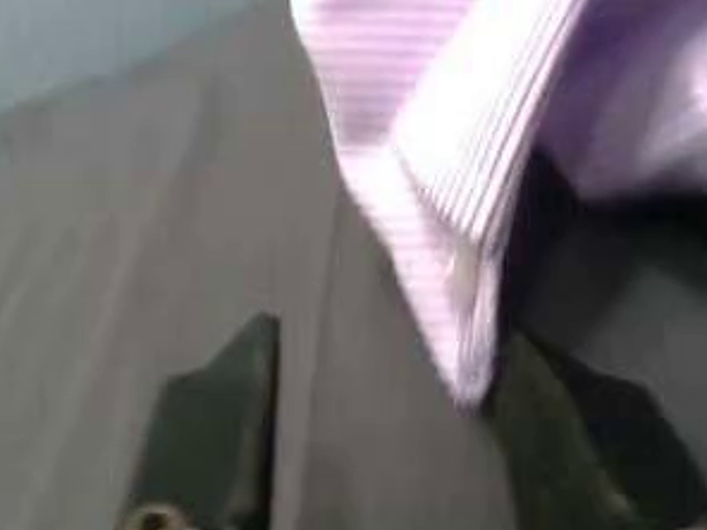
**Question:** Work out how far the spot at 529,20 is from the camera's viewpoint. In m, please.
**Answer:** 0.134

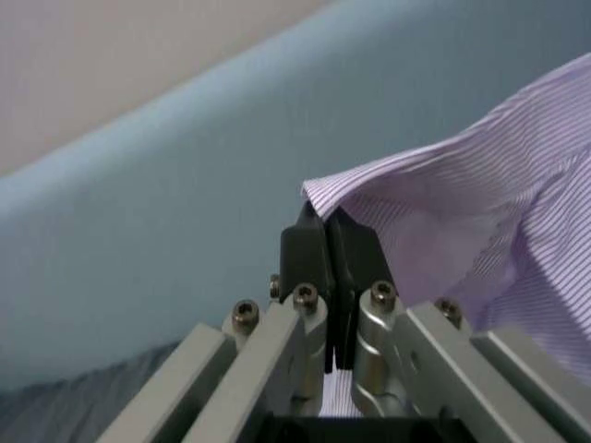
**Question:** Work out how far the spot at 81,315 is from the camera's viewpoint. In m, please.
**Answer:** 0.687

